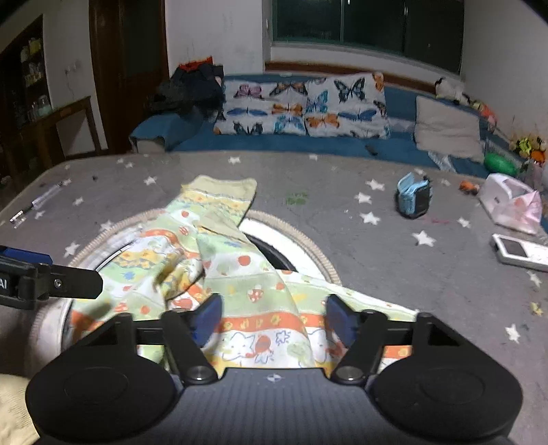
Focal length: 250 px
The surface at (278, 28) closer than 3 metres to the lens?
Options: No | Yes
Yes

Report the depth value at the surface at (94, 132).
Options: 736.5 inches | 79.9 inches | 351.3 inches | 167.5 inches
79.9 inches

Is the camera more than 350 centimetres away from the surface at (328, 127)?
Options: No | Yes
No

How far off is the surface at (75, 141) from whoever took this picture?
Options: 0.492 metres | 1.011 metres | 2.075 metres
2.075 metres

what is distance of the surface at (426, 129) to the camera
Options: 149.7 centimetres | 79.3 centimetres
149.7 centimetres

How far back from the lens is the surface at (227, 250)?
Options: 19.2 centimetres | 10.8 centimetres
19.2 centimetres

